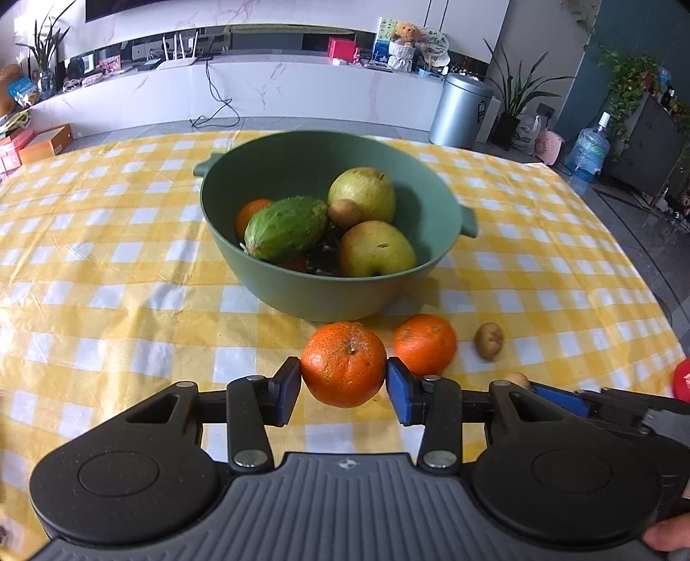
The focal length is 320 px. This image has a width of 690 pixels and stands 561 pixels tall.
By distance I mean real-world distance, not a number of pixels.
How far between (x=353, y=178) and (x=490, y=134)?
6.086 ft

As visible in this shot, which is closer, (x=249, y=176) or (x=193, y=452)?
(x=193, y=452)

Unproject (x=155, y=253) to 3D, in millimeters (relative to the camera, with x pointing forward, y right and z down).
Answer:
(257, -175, -32)

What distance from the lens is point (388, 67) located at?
1.379 metres

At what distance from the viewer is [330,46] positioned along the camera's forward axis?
135.0 centimetres

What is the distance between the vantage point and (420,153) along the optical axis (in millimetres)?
464

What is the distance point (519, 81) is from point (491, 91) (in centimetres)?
45.5

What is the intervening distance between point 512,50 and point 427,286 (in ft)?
6.807

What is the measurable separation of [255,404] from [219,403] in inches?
0.67

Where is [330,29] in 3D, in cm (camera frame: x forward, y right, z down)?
(130.1, -8.1, -137.4)

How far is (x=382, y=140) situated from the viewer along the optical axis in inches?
18.79

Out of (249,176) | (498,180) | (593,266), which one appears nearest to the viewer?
(249,176)

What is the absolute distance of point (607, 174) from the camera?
1877mm

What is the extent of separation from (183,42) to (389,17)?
1087 millimetres

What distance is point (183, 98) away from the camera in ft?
4.019

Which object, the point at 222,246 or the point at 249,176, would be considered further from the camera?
the point at 249,176

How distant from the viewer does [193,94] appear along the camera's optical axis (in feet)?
4.023

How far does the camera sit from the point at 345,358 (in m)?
0.135

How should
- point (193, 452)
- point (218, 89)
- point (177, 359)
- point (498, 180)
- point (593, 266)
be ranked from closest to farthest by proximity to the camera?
1. point (193, 452)
2. point (177, 359)
3. point (593, 266)
4. point (498, 180)
5. point (218, 89)

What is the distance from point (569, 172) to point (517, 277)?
7.384 ft

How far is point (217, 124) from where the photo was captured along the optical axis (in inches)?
51.41

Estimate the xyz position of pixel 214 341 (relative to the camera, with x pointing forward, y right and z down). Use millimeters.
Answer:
(214, -94, 38)

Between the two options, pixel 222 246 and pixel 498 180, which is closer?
pixel 222 246
